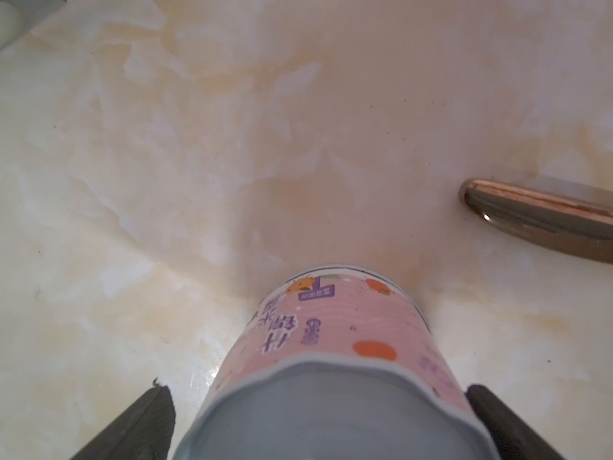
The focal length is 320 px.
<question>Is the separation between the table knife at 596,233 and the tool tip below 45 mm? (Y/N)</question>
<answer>N</answer>
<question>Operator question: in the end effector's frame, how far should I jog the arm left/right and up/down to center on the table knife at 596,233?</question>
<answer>98 mm to the right, 35 mm up</answer>
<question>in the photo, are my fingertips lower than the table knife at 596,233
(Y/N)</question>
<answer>Y</answer>
